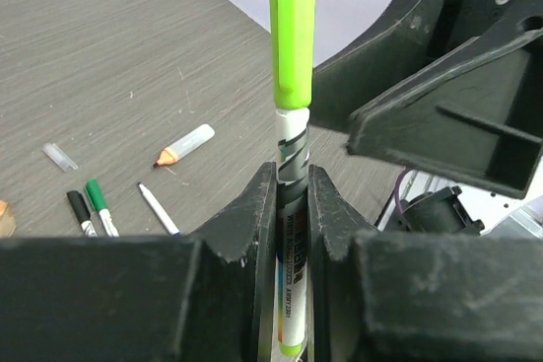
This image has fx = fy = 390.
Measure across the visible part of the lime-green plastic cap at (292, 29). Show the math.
Real span ≈ 1.1 cm
Edge pixels: (271, 29), (313, 29)
Span in pixels = 313 − 271 = 42 px
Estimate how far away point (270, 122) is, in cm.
63.5
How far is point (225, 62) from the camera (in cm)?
68.1
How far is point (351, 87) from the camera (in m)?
0.172
